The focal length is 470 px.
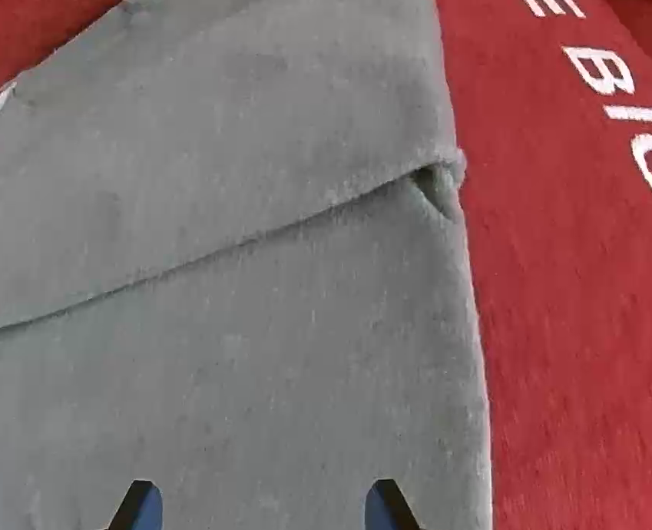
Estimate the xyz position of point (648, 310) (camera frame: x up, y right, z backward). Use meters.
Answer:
(-0.009, 0.126, -0.153)

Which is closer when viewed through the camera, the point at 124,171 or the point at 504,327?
the point at 504,327

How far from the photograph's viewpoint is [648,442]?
13.9cm

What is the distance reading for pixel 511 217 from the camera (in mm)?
175

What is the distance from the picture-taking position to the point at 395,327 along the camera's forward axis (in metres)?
0.170

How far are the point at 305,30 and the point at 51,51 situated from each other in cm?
25.6

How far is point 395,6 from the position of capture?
204mm

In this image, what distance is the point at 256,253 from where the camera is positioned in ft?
0.639

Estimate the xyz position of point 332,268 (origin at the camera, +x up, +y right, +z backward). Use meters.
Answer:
(-0.001, 0.002, -0.183)

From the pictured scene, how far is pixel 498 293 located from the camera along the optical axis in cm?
16.8

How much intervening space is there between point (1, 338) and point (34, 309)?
43mm

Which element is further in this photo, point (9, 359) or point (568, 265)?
point (9, 359)

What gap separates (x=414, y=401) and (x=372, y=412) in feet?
0.052

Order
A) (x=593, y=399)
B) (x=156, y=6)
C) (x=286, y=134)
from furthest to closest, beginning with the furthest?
(x=156, y=6)
(x=286, y=134)
(x=593, y=399)

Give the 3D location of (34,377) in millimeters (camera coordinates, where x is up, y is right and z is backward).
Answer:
(-58, -164, -225)

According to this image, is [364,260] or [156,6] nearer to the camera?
[364,260]

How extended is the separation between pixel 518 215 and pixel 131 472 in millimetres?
204

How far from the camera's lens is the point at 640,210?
16.5 cm

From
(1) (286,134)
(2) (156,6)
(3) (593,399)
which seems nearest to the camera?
(3) (593,399)

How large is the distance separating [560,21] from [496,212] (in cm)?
12.5

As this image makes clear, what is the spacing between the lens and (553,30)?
199 mm

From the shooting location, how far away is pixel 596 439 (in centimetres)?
14.4

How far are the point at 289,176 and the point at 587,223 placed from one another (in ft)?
0.398
